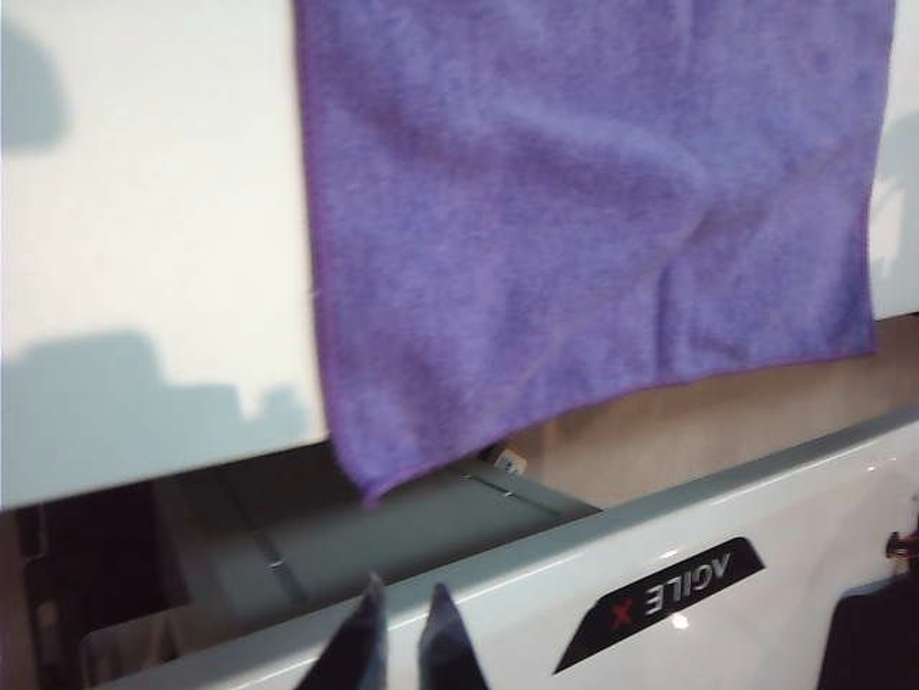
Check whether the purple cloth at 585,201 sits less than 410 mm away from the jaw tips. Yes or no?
yes

